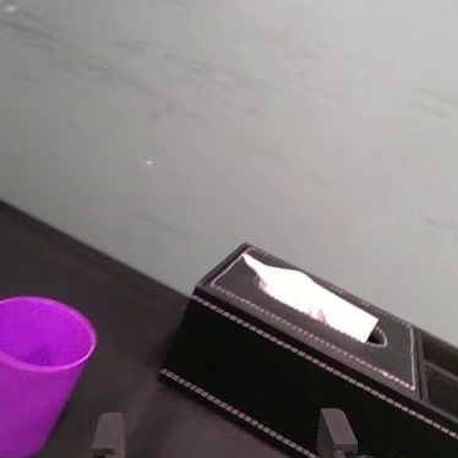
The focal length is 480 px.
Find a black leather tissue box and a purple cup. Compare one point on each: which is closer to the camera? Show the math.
Black leather tissue box: pixel (344, 349), depth ≈ 34.3 cm
Purple cup: pixel (30, 376), depth ≈ 24.4 cm
Depths: 24.4 < 34.3
Closer to the camera: purple cup
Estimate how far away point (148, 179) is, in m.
0.79
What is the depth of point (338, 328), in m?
0.37
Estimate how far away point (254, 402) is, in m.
0.36
